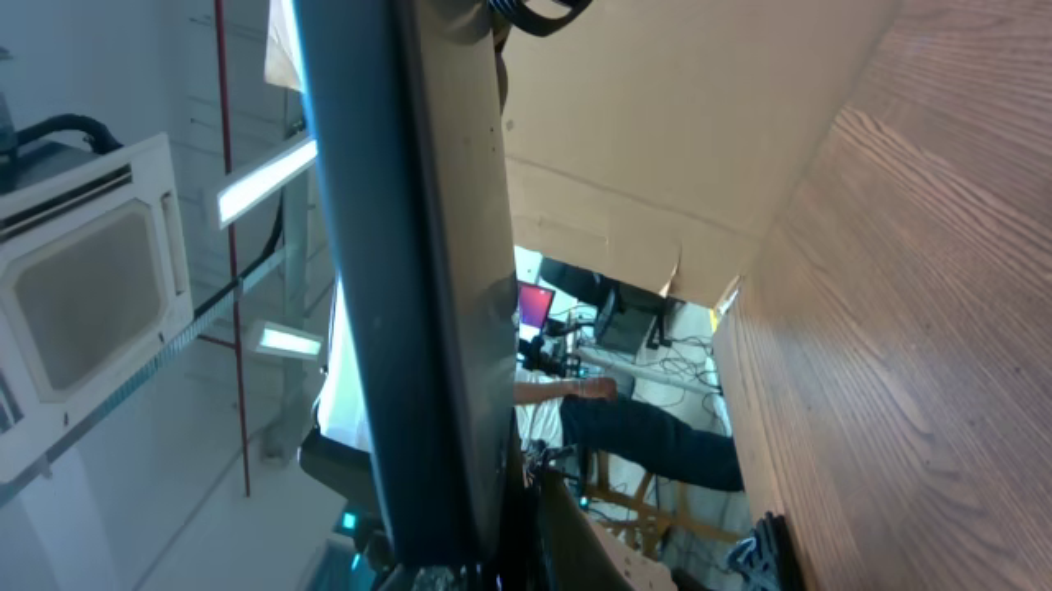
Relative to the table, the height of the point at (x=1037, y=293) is 0 centimetres.
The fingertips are 34 centimetres off the table.
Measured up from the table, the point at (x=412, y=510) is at 35 centimetres.
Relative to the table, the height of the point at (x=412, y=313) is 36 centimetres.
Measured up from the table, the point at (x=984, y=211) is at 0 centimetres.
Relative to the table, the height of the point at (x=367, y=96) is 37 centimetres.
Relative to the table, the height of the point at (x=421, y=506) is 35 centimetres.
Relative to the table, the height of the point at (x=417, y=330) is 36 centimetres.
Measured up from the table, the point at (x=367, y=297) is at 36 centimetres.
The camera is 35 centimetres above the table.
